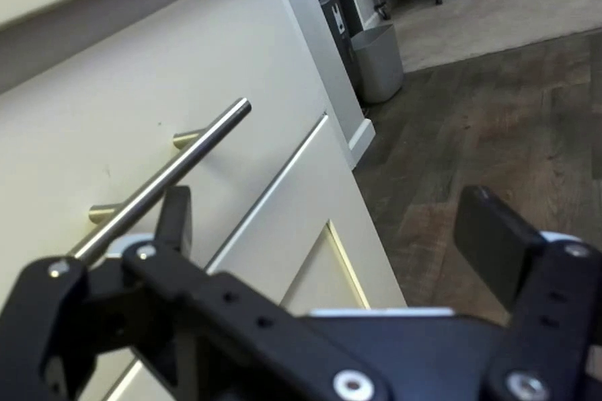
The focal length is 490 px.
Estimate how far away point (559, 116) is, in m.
1.536
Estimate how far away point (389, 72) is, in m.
2.130
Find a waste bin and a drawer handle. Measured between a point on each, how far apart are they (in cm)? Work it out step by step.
Waste bin: at (376, 45), depth ≈ 206.9 cm
Drawer handle: at (119, 220), depth ≈ 23.2 cm
Difference in the image plane ≈ 82.3 cm
Depth difference = 206.9 - 23.2 = 183.7 cm
Straight-line distance = √(difference in the image plane² + depth difference²) = √(82.3² + 183.7²) = 201.3 cm
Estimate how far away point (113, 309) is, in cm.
11.2
